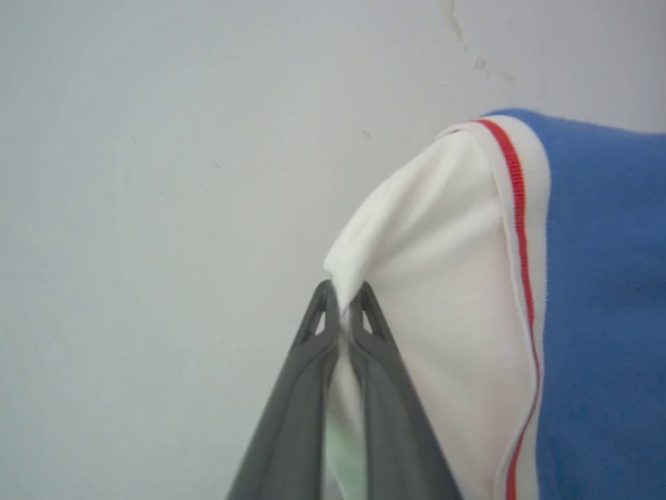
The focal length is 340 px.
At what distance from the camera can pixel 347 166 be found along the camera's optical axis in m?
0.46

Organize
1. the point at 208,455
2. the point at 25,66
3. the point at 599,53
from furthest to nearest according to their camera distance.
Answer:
the point at 208,455 → the point at 599,53 → the point at 25,66

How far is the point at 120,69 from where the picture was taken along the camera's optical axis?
1.344 ft

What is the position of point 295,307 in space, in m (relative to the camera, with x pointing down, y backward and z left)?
(0.084, -0.492, 0.054)

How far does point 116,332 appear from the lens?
47.2 centimetres

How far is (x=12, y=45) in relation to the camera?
39.1 centimetres

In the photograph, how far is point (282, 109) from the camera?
43.6 centimetres

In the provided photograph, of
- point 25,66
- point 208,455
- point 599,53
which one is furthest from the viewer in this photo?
point 208,455

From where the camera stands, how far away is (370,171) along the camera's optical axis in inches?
18.17

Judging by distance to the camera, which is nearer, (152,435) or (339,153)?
(339,153)

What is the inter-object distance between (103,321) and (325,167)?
364 millimetres

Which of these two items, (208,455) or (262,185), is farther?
(208,455)

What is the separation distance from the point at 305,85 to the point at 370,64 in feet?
0.29

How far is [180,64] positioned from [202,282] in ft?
0.88

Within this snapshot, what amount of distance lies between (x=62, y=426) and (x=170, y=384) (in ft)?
0.56

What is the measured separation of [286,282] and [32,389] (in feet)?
1.27

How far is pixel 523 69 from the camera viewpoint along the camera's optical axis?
45.2 centimetres

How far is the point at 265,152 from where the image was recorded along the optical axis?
444mm

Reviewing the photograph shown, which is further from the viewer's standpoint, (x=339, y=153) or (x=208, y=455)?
(x=208, y=455)

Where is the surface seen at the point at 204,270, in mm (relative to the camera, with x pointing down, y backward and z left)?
(28, -467, 172)

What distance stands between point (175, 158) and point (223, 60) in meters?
0.13

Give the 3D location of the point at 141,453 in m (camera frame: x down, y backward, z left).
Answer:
(0.315, -0.518, 0.296)

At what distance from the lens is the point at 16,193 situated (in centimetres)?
42.3
